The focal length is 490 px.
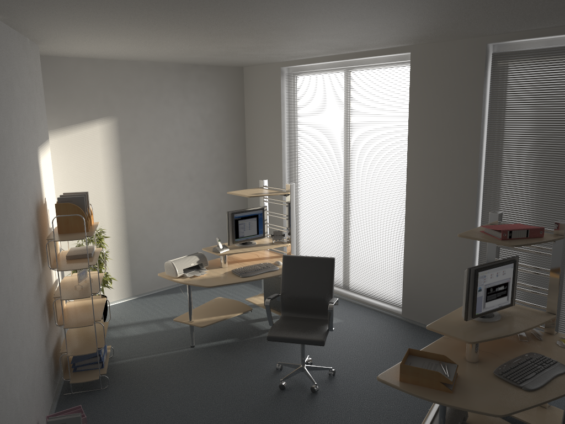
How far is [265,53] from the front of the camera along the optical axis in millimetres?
5480

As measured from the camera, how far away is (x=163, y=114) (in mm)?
6321

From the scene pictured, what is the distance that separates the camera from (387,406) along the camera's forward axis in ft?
13.0

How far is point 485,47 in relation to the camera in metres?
4.46

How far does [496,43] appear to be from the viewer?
4.45 meters

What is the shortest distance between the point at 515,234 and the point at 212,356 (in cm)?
301

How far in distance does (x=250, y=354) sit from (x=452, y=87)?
3.28m

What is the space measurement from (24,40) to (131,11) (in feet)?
4.77

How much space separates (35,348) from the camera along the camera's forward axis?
3616 mm

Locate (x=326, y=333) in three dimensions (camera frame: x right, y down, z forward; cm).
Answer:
(36, 101, 406)

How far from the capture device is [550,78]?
4.16 metres

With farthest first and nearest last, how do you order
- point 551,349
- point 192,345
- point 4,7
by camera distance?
point 192,345, point 551,349, point 4,7

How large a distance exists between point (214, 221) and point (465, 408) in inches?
193

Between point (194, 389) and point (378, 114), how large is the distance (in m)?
3.47

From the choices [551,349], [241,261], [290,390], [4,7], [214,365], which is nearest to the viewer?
[4,7]

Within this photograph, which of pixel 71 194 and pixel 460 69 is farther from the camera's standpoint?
pixel 460 69

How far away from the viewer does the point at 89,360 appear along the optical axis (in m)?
4.34

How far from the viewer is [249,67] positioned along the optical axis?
696 cm

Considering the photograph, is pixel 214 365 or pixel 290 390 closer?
pixel 290 390

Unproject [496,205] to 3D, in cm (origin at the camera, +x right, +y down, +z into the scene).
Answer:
(204, -7, 468)

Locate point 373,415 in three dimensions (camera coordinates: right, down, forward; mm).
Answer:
(714, 1600, 3850)

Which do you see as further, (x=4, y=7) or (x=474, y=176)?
(x=474, y=176)

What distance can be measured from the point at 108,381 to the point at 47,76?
3308 mm
